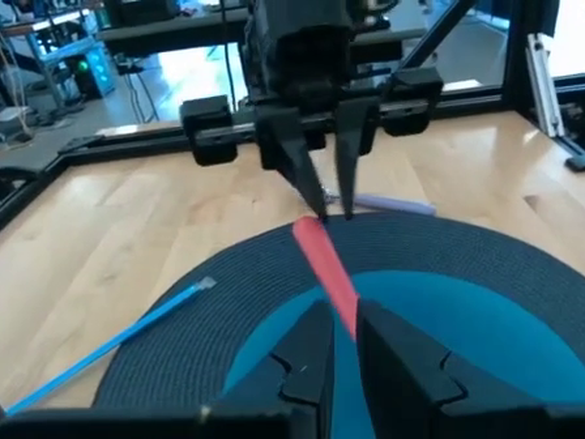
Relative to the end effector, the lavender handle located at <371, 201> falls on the right.
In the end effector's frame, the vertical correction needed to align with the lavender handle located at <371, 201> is 6.3 cm down.
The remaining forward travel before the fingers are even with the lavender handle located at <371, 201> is 35.1 cm.
